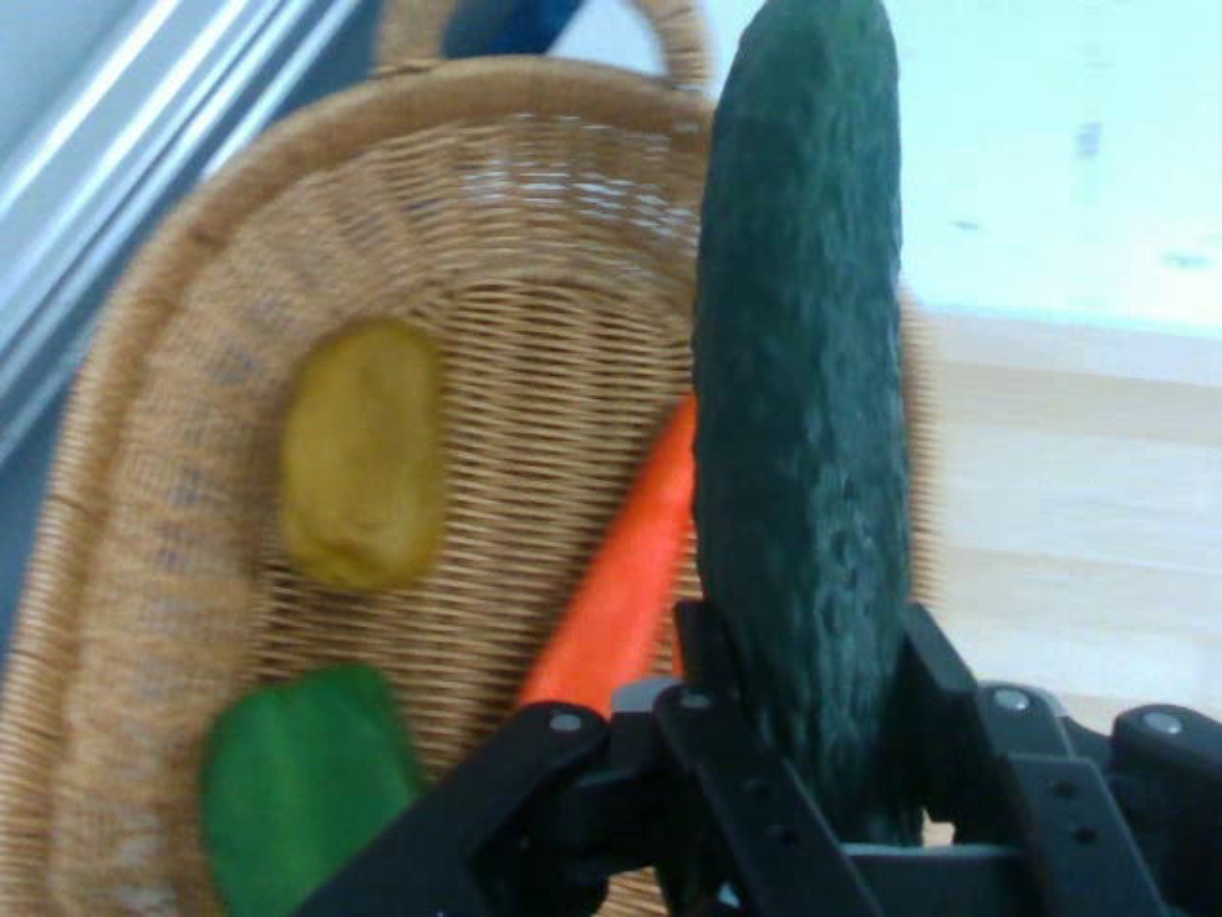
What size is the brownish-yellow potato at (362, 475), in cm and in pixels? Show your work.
True span ≈ 8.7 cm
Opposite edges: (362, 321), (362, 589)
Apparent span = 589 − 321 = 268 px
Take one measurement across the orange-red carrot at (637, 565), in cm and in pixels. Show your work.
True span ≈ 2.7 cm
Opposite edges: (601, 546), (673, 585)
Apparent span = √((673 − 601)² + (585 − 546)²) = 82 px
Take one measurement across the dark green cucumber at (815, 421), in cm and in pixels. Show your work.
True span ≈ 2.8 cm
Opposite edges: (699, 425), (901, 419)
Apparent span = √((901 − 699)² + (425 − 419)²) = 202 px
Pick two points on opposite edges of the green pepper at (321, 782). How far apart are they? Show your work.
True span ≈ 5.9 cm
Opposite edges: (204, 827), (411, 749)
Apparent span = √((411 − 204)² + (827 − 749)²) = 221 px
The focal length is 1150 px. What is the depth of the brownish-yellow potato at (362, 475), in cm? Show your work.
Distance from the camera = focal length × true span / apparent span = 1150 × 8.7 / 268 = 37.3 cm
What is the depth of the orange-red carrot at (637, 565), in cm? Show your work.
Distance from the camera = focal length × true span / apparent span = 1150 × 2.7 / 82 = 37.9 cm
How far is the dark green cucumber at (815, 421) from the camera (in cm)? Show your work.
Distance from the camera = focal length × true span / apparent span = 1150 × 2.8 / 202 = 15.9 cm
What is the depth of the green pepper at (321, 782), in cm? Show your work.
Distance from the camera = focal length × true span / apparent span = 1150 × 5.9 / 221 = 30.7 cm
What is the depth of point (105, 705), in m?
0.359
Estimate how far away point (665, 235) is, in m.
0.424
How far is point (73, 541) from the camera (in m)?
0.344
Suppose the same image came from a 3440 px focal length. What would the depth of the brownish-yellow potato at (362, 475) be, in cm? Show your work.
Distance from the camera = focal length × true span / apparent span = 3440 × 8.7 / 268 = 111.7 cm
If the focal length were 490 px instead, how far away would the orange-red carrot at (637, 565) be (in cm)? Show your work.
Distance from the camera = focal length × true span / apparent span = 490 × 2.7 / 82 = 16.1 cm
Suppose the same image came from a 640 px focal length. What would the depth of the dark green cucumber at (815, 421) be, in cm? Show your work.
Distance from the camera = focal length × true span / apparent span = 640 × 2.8 / 202 = 8.9 cm
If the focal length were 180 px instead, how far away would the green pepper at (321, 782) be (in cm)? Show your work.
Distance from the camera = focal length × true span / apparent span = 180 × 5.9 / 221 = 4.8 cm
